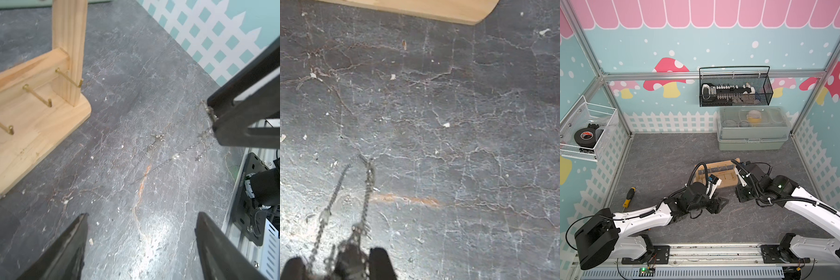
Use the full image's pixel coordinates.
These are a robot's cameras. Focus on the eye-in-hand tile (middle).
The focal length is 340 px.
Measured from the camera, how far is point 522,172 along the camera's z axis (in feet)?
0.929

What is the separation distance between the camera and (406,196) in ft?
0.911

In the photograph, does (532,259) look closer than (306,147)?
No

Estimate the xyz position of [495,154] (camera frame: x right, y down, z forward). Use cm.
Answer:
(5.2, 0.8, 28.1)

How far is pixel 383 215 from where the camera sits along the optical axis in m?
0.277

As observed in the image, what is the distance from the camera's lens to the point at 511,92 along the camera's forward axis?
0.278 meters

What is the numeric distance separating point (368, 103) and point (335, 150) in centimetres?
4.4

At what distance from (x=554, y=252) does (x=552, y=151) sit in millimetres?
68

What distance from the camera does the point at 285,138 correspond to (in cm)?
26.6

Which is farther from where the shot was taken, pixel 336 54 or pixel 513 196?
pixel 513 196

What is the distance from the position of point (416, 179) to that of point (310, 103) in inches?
3.96

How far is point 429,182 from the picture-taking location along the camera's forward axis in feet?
0.913

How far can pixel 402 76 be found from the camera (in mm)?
270

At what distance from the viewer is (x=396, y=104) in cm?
27.1

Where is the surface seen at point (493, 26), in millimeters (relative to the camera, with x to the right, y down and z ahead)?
(52, -81, 272)

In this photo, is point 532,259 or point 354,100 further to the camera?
point 532,259

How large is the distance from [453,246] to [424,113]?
9.6cm
